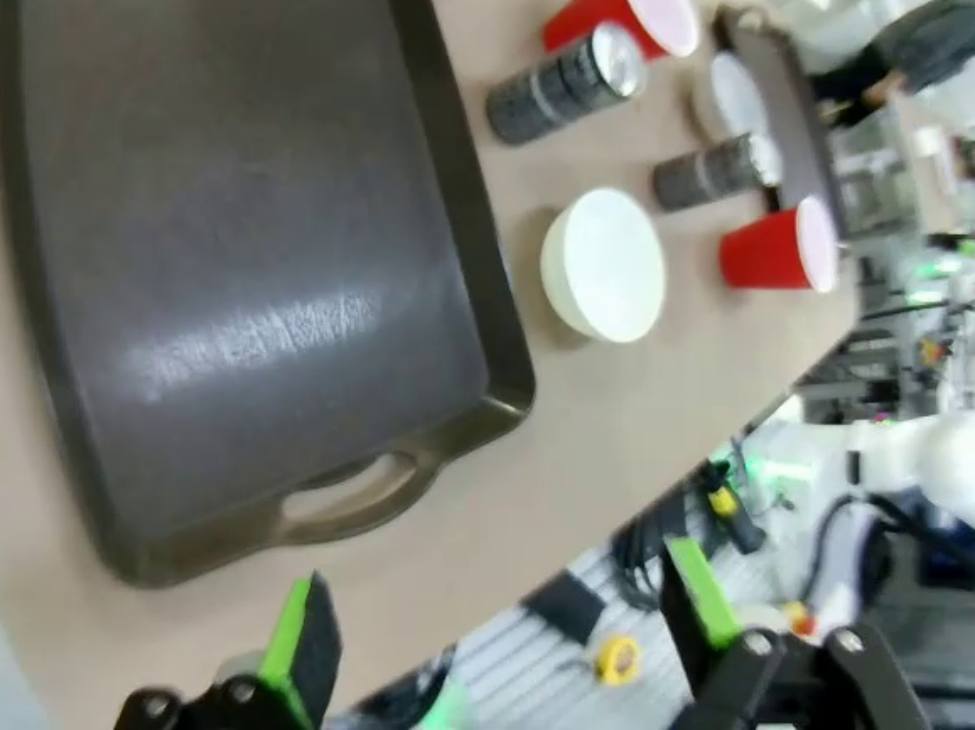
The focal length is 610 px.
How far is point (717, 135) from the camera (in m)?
0.624
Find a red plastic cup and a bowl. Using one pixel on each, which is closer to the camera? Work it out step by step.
Red plastic cup: pixel (785, 250), depth ≈ 51.7 cm
Bowl: pixel (601, 258), depth ≈ 43.6 cm
Comparison: 43.6 < 51.7
Closer to the camera: bowl
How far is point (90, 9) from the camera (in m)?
0.272
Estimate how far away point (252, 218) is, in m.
0.333
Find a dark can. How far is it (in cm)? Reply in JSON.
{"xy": [594, 73], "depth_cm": 35.3}
